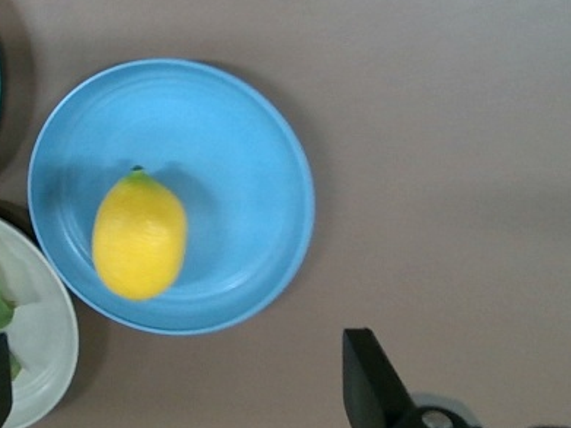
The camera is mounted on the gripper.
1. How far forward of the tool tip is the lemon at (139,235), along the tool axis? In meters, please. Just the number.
0.186
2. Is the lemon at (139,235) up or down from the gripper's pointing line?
down
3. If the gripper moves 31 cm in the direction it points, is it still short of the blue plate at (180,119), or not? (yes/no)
no
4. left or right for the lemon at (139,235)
left
